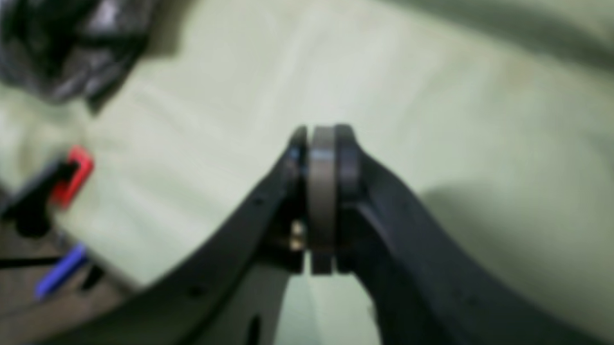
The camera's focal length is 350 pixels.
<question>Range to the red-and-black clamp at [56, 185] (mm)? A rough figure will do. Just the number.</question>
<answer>235</answer>
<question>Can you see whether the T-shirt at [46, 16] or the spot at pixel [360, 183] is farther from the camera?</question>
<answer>T-shirt at [46, 16]</answer>
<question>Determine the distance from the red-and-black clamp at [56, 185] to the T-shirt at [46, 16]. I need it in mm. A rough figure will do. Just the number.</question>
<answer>104</answer>
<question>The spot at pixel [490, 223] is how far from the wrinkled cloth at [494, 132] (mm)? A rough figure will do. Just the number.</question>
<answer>42</answer>
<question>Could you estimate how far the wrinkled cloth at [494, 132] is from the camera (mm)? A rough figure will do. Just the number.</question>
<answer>154</answer>
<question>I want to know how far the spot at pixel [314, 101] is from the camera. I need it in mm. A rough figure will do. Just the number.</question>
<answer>185</answer>
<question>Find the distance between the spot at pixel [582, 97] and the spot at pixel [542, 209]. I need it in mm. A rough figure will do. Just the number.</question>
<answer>50</answer>
